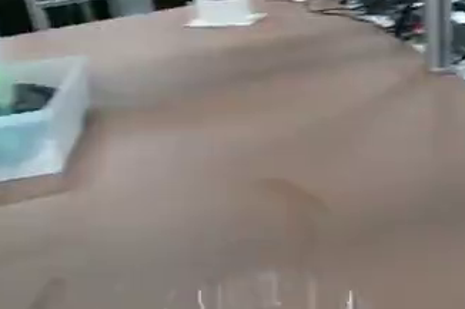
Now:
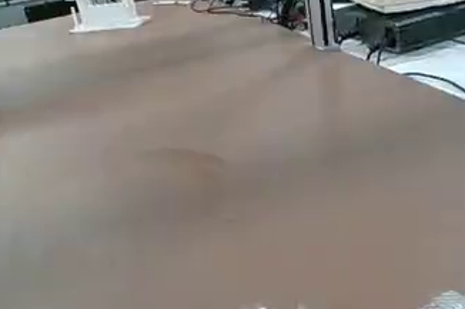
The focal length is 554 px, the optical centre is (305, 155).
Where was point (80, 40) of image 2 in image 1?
[195, 36]
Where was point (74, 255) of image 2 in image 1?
[164, 295]
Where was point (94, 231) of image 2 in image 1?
[186, 269]
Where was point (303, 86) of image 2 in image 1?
[413, 114]
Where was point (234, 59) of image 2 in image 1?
[343, 72]
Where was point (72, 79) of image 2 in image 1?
[182, 80]
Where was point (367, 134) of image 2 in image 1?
out of view
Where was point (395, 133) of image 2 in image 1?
out of view
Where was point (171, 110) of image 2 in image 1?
[274, 129]
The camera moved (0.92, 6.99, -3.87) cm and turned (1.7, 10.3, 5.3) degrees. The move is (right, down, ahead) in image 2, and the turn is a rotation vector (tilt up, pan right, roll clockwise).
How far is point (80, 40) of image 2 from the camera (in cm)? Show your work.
In image 1: (195, 36)
Lens distortion: small
Corrected for the turn = (195, 36) rotated by (-1.7, -10.3, -5.3) degrees = (77, 63)
Disparity in y = 63 - 40 = 23 px
Pixels from centre = 63 - 155 = -92 px
Depth = (focal length · move down - pixels from centre · move ahead) / disparity = (554 · 6.99 - (-92) · (-3.87)) / 23 = (3872.46 - 356.04) / 23 = 3516.42 / 23 = 152.9 cm
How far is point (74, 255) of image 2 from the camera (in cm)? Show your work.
In image 1: (164, 295)
Lens distortion: small
Corrected for the turn = (164, 295) rotated by (-1.7, -10.3, -5.3) degrees = (66, 340)
Disparity in y = 340 - 255 = 85 px
Pixels from centre = 340 - 155 = 185 px
Depth = (focal length · move down - pixels from centre · move ahead) / disparity = (554 · 6.99 - 185 · (-3.87)) / 85 = (3872.46 - (-715.95)) / 85 = 4588.41 / 85 = 54.0 cm
